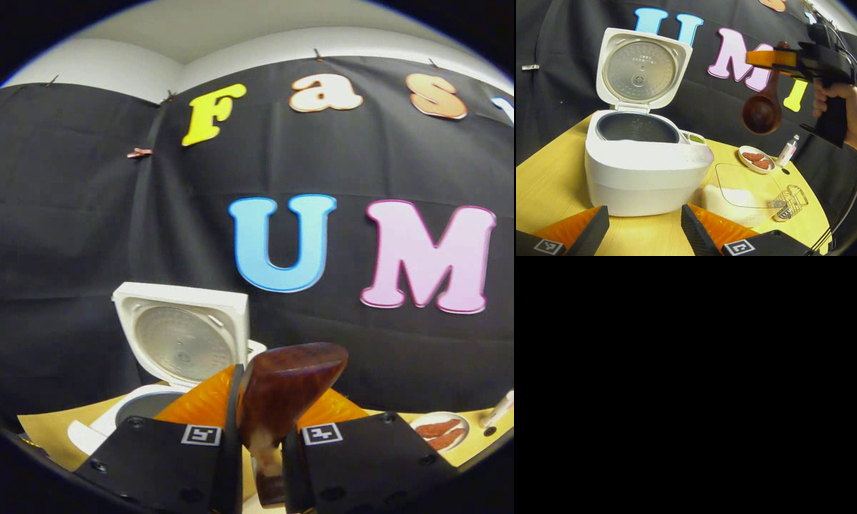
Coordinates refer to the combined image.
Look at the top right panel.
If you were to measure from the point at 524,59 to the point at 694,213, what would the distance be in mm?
921

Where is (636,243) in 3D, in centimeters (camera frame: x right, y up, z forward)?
(-7.5, -24.4, 23.1)

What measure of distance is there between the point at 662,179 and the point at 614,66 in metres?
0.34

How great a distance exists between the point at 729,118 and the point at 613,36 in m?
0.68

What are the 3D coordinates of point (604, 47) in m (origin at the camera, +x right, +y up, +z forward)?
(-0.183, 0.227, 0.328)

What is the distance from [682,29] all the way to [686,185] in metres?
0.74

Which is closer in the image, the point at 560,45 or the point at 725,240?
the point at 725,240

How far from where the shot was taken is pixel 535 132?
63.4 centimetres

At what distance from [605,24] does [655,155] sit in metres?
0.79

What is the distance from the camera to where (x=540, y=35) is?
1.502 feet

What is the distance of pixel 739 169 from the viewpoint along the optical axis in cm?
56.8

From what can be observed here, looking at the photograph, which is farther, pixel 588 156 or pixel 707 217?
pixel 588 156

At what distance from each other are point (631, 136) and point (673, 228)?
32.3cm

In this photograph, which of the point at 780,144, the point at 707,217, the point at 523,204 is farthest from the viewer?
the point at 780,144

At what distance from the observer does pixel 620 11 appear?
586 mm

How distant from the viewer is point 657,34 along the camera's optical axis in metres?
0.66

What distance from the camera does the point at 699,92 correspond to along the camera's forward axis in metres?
0.79

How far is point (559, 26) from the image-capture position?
0.51 m

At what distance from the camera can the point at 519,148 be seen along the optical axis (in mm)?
544

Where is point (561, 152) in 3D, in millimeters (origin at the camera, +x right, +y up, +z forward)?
(-359, -83, 384)

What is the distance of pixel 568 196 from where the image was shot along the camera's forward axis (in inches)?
10.38

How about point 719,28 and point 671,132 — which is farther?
point 719,28

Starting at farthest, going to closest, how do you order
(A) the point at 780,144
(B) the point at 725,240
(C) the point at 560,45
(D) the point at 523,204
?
(A) the point at 780,144 → (C) the point at 560,45 → (D) the point at 523,204 → (B) the point at 725,240
